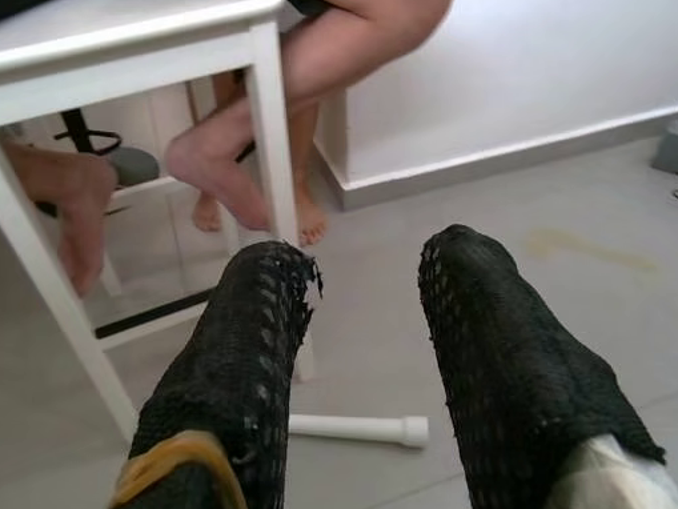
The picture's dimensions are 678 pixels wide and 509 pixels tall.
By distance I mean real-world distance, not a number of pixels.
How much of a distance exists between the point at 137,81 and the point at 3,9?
0.483 ft

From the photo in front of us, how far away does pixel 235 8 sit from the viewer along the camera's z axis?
528mm

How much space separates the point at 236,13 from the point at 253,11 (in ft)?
0.061

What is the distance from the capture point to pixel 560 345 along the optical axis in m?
0.067

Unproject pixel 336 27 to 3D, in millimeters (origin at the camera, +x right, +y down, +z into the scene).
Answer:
(-4, -263, 618)

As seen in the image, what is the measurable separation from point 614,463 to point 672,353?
1087 mm

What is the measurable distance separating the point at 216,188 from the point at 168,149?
0.291ft

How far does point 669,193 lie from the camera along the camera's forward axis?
1.319 m

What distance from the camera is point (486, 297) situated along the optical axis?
76mm

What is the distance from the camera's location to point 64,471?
870 millimetres

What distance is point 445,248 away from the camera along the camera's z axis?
0.307 feet

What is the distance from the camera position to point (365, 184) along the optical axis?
128.4 cm

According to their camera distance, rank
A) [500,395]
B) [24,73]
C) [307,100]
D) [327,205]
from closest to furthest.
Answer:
[500,395]
[24,73]
[307,100]
[327,205]

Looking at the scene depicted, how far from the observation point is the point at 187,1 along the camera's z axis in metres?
0.520

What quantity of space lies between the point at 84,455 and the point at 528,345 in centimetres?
98.9

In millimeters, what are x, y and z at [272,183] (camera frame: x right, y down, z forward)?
(-87, -93, 697)

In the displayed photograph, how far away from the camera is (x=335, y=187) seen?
1.321 meters

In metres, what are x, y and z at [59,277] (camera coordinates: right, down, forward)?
(-0.352, 0.029, 0.663)

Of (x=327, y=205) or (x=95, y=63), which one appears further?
(x=327, y=205)

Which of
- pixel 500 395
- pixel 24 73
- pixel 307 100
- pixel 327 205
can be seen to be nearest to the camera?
pixel 500 395

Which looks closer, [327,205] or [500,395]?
[500,395]

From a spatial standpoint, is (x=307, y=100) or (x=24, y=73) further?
(x=307, y=100)
